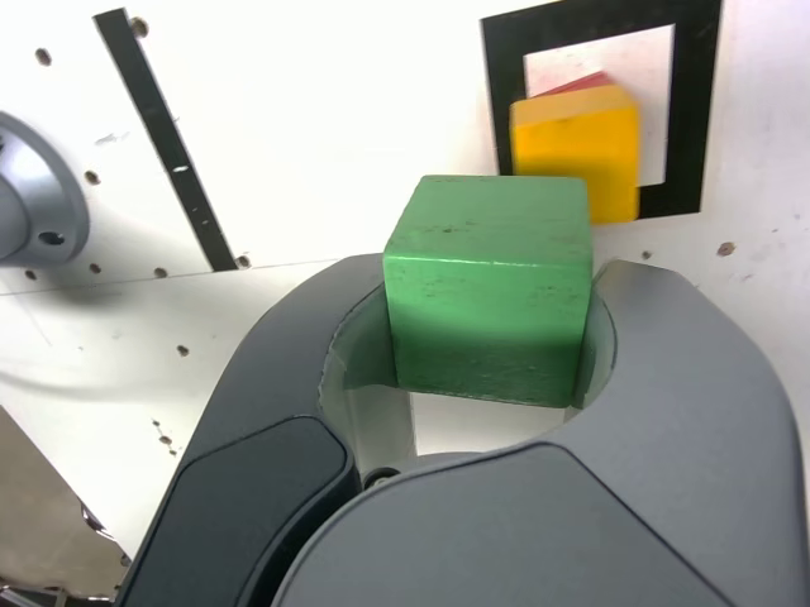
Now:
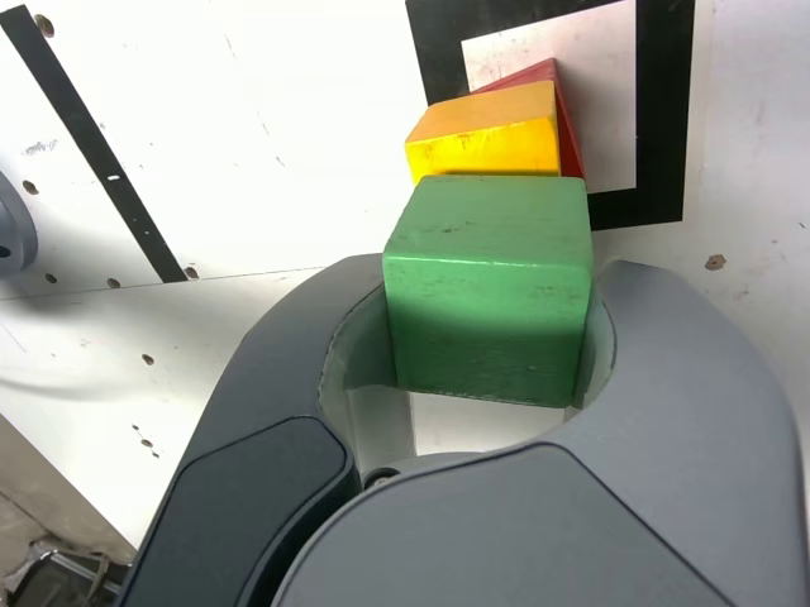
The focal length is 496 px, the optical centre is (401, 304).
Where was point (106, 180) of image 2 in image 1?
[172, 171]
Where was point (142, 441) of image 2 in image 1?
[160, 438]
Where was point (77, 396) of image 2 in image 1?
[98, 392]
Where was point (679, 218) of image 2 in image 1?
[697, 210]
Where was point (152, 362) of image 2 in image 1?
[187, 353]
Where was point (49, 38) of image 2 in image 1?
[142, 38]
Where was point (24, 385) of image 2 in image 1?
[41, 381]
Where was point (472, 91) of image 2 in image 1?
[530, 97]
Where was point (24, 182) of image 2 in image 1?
[87, 173]
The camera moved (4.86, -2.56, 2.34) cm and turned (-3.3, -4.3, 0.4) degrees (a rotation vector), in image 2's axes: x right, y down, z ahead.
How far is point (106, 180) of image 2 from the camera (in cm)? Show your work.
Match in image 1: (172, 171)
Lens distortion: small
Without the rotation = (172, 171) rotated by (3.3, 4.3, -0.4) degrees = (211, 146)
Disparity in x = 211 - 106 = 105 px
Pixels from centre = 211 - 401 = -190 px
Depth = (focal length · move right - pixels from centre · move ahead) / disparity = (496 · 4.86 - (-190) · 2.34) / 105 = (2410.56 - (-444.6)) / 105 = 2855.16 / 105 = 27.2 cm
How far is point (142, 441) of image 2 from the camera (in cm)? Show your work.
Match in image 1: (160, 438)
Lens distortion: small
Without the rotation = (160, 438) rotated by (3.3, 4.3, -0.4) degrees = (208, 405)
Disparity in x = 208 - 142 = 66 px
Pixels from centre = 208 - 401 = -193 px
Depth = (focal length · move right - pixels from centre · move ahead) / disparity = (496 · 4.86 - (-193) · 2.34) / 66 = (2410.56 - (-451.62)) / 66 = 2862.18 / 66 = 43.4 cm
